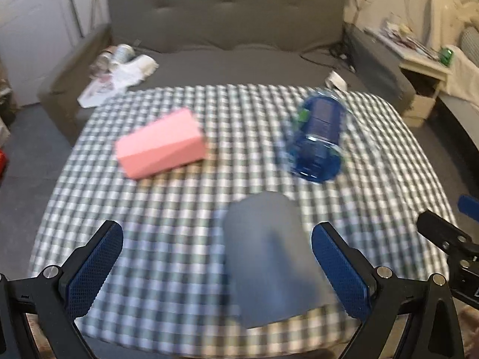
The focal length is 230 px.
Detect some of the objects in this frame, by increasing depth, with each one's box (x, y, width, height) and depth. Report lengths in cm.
blue plastic bottle: [289, 90, 57, 93], 22.5 cm
pink box: [115, 108, 91, 72], 24.1 cm
white plastic bag: [77, 55, 81, 53], 81.7 cm

